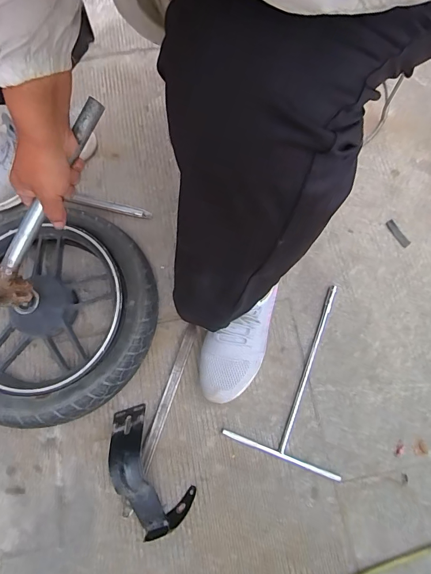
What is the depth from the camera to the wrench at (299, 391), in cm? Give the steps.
Opposite edges: (331, 285), (338, 482)
Physical size across the line of sight ≈ 32.1 cm
Size in the image = √((338 - 331)² + (482 - 285)²) = 197 px
Focal length ≈ 360 px
Distance from the camera = focal length · physical size / size in the image = 360 · 32.1 / 197 = 58.7 cm
